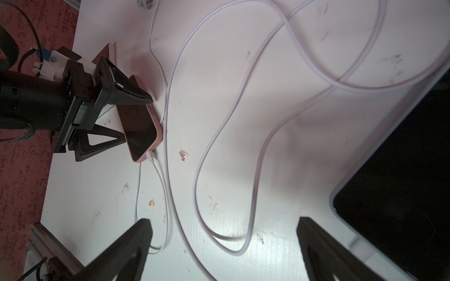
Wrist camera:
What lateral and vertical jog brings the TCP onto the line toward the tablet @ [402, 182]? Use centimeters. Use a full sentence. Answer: The sideways and vertical offset from the gripper's axis to the tablet @ [402, 182] is 12.8 centimetres to the right and 1.1 centimetres up.
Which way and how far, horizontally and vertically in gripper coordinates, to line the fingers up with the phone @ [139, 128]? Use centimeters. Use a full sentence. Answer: To center the phone @ [139, 128] on the tool axis, the gripper moves 14.5 centimetres to the left and 2.1 centimetres down.
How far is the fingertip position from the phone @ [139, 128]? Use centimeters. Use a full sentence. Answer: The distance from the fingertips to the phone @ [139, 128] is 23.9 centimetres.
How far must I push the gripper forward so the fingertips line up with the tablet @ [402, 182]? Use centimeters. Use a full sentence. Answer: Moving straight along its axis, the tool tip reaches the level of the tablet @ [402, 182] after 2.6 centimetres.
